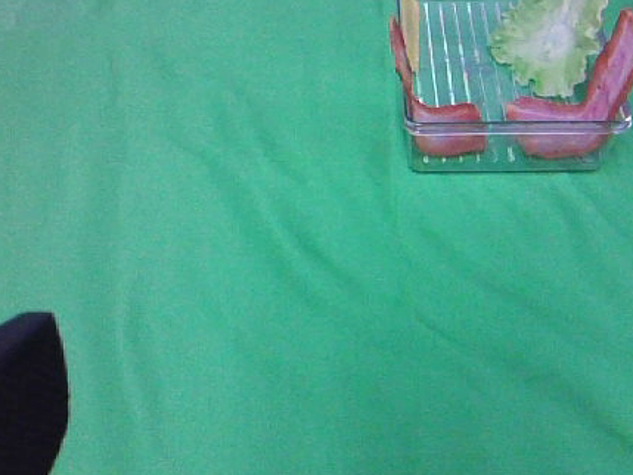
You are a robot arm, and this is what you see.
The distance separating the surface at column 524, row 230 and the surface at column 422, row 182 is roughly 6.9 cm.
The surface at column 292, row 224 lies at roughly 43.7 cm from the camera.
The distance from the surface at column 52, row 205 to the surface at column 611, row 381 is 33.2 cm.
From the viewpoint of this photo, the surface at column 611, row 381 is 37.6 cm away.
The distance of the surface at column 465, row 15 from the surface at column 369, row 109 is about 12.5 cm.
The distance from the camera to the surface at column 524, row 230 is 42.8 cm.
